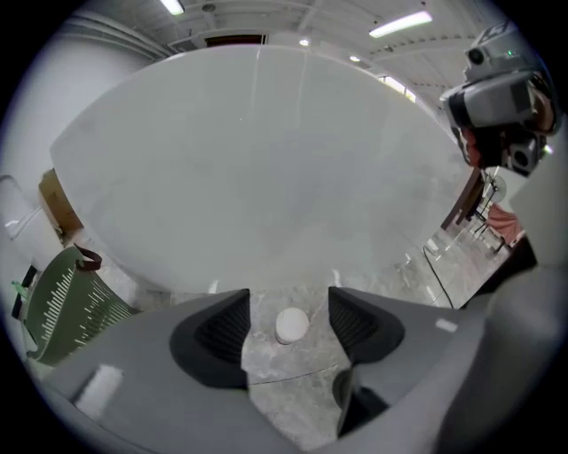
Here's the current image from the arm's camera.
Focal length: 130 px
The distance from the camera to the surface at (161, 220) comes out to 19.2 cm.
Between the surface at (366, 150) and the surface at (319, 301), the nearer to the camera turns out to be the surface at (366, 150).
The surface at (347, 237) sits 31.2 cm from the camera.
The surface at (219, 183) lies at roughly 17.6 cm from the camera.
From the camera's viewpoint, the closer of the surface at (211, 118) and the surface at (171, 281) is the surface at (211, 118).
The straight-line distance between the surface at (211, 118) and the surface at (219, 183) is 8.7 cm.
